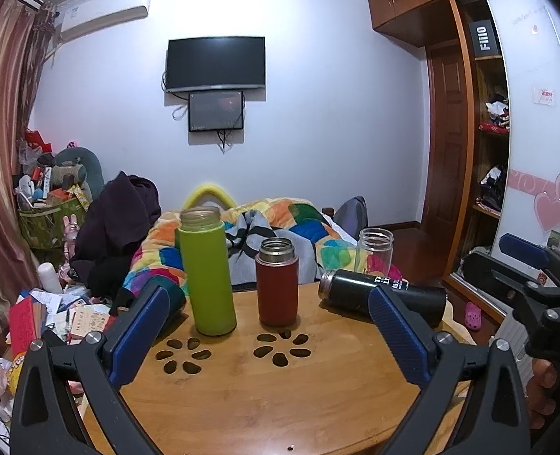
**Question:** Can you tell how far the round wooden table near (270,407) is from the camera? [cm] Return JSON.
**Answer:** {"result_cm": 20.5}

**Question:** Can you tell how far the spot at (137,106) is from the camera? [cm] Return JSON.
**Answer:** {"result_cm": 140.5}

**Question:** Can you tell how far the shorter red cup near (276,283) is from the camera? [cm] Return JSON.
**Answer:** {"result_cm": 32.2}

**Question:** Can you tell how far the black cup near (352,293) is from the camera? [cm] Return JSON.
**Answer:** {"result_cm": 35.2}

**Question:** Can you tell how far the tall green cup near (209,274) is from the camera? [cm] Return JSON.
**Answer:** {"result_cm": 29.2}

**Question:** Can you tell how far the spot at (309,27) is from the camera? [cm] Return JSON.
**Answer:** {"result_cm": 149.3}

